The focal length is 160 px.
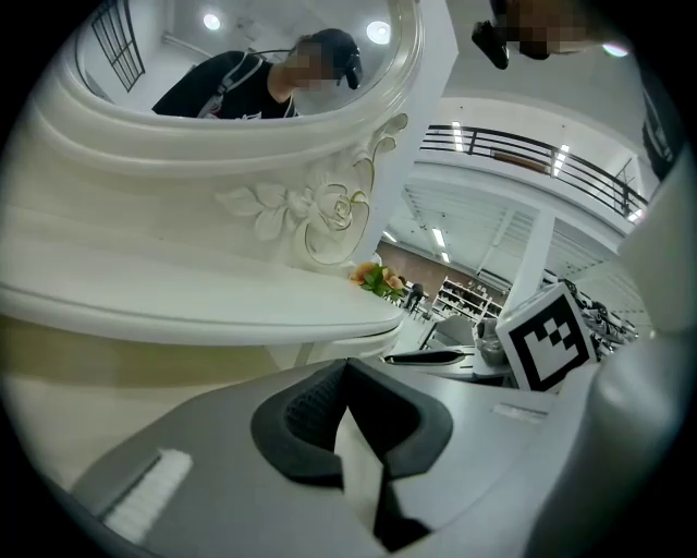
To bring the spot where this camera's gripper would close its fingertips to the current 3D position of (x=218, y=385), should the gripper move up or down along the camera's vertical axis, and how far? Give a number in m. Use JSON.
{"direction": "down", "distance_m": 0.038}

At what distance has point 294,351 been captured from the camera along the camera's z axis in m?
0.14

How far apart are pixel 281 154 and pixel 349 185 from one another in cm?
11.3

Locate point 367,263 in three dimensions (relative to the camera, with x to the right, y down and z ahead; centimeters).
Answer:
(3.7, -2.9, 32.0)

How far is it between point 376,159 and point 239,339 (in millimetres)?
293

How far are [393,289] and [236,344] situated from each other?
0.922 feet

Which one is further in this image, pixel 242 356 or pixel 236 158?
pixel 242 356

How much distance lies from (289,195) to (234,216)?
6.5 centimetres

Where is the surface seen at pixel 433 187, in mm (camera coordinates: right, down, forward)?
(1333, -1406, 2213)

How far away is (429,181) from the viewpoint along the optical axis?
6.845ft

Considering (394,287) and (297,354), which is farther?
(394,287)

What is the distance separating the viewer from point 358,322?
137mm

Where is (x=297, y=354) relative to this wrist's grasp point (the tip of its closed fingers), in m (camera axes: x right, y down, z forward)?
(-0.055, 0.018, 0.031)

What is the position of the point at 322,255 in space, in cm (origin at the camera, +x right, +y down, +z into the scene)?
(-3.9, -3.4, 24.6)

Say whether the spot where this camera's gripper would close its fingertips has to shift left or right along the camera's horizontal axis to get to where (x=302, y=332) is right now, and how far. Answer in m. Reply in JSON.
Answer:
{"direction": "left", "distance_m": 0.036}

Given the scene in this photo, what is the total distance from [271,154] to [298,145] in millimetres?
31

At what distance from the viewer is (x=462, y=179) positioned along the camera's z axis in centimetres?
176.6

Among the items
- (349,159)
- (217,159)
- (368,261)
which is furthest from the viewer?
(368,261)

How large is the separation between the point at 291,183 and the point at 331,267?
140 millimetres

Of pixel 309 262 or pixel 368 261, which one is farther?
pixel 368 261

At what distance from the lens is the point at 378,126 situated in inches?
7.67

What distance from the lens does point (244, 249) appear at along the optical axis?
0.535ft

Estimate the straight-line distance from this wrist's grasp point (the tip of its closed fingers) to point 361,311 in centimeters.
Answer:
6.0

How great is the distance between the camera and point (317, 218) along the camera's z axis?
0.651 ft

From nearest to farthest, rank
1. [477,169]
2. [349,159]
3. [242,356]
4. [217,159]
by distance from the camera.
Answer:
[217,159]
[242,356]
[349,159]
[477,169]

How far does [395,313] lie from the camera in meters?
0.21

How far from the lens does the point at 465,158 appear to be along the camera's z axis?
1.67 metres
